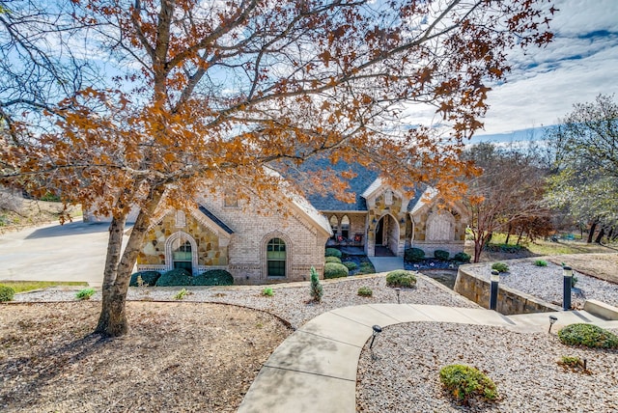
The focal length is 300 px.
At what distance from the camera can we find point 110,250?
6129 mm

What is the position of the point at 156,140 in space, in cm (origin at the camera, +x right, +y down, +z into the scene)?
(-192, -83, 374)

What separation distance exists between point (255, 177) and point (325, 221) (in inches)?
472

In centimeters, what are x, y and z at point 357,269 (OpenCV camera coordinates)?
(289, 375, 1756)

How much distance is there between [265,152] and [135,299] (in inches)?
261

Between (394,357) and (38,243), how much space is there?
85.9 feet

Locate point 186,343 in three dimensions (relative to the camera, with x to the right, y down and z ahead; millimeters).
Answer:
(-2444, 2734, 5934)

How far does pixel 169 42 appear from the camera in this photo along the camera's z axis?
554 cm

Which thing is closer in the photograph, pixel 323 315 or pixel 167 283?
pixel 323 315

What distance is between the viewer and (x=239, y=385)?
15.2 feet

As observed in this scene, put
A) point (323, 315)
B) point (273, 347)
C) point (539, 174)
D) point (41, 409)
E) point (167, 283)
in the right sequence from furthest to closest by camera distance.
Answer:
1. point (539, 174)
2. point (167, 283)
3. point (323, 315)
4. point (273, 347)
5. point (41, 409)

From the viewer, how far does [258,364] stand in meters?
5.18

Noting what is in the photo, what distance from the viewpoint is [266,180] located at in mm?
6480

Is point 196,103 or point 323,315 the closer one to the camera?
point 196,103

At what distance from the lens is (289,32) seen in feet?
18.4

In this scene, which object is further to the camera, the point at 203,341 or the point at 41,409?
the point at 203,341

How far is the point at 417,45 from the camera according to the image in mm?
5027

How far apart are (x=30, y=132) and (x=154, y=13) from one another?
9.96 feet

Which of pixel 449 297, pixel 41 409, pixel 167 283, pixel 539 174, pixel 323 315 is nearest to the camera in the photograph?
pixel 41 409

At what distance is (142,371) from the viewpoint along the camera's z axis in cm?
496

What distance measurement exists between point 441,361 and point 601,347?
3981mm

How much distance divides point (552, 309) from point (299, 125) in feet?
32.5

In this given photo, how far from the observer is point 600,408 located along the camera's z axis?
14.3ft
